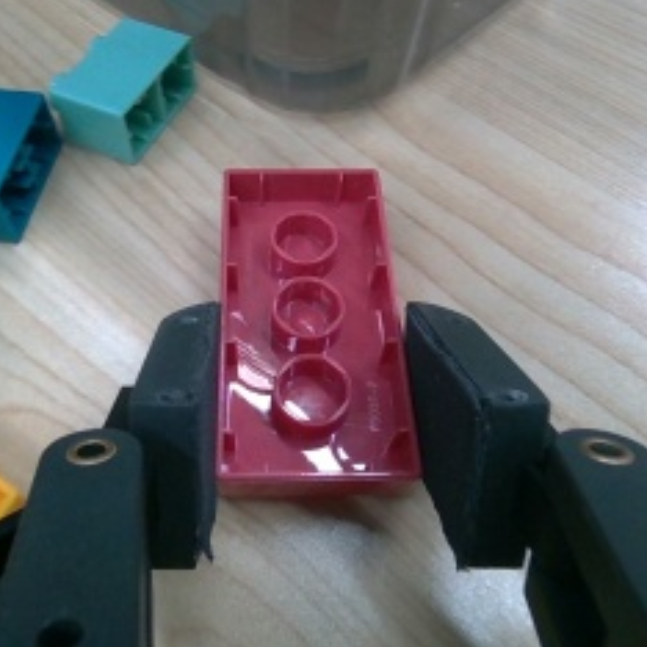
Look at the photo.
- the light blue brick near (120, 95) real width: 0.02 m
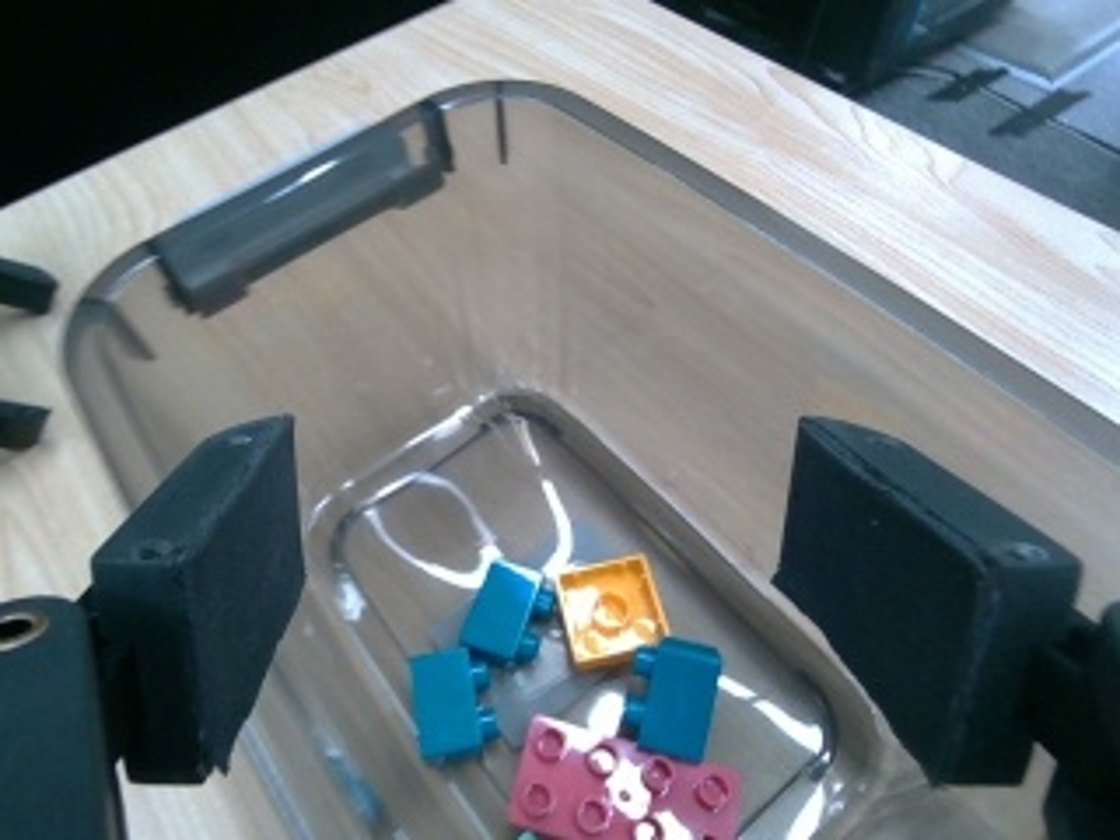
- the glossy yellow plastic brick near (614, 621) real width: 0.03 m
